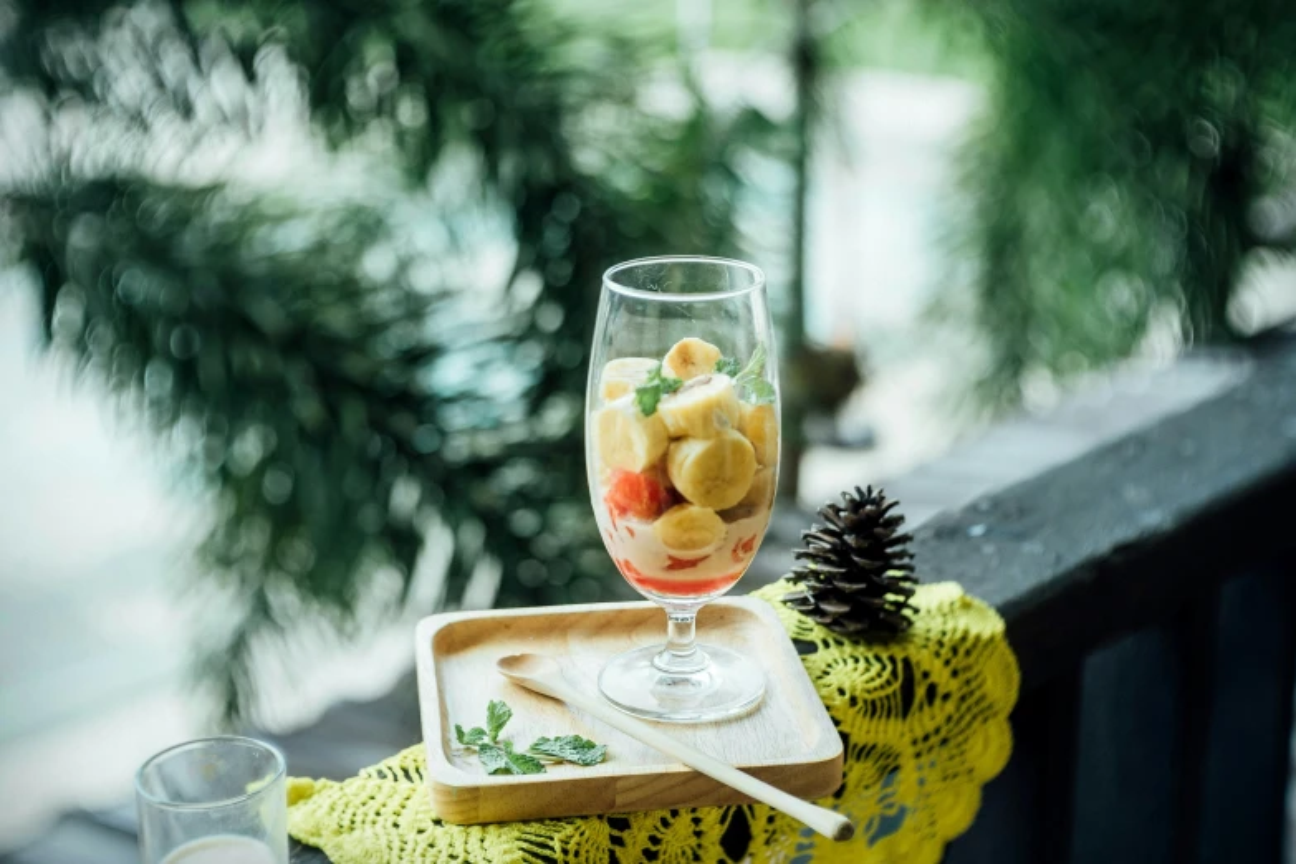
Input: Along its longest axis, how long is the mint leaf garnish seen at [528, 758]? I need it in inches.
Output: 2.2 inches
Input: How long is the clear glass tumbler seen at [682, 465], as best you can tell? I need it in inches.
Output: 7.0 inches
Input: Would a ruler show the pine cone as wider than 3.8 inches? (yes/no)
Output: No
Input: Looking at this picture, how long is the wooden tray seen at [628, 763]? I need it in inches.
Output: 6.2 inches
